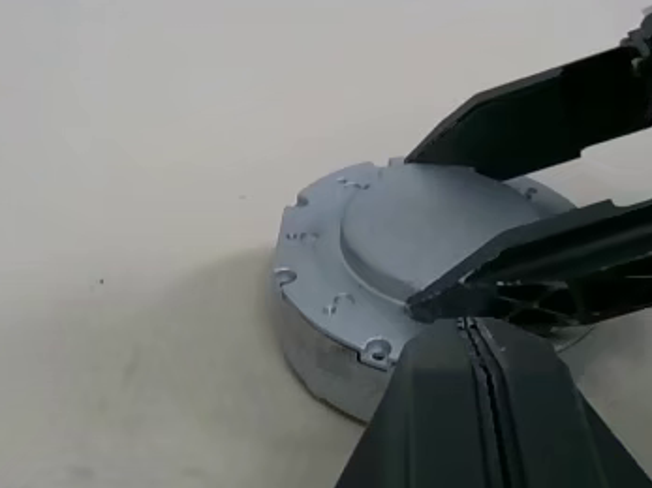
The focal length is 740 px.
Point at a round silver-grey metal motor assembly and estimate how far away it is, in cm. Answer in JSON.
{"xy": [369, 235], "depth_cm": 18.9}
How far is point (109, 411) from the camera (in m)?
0.181
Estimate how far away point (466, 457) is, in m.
0.064
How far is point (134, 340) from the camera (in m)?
0.201
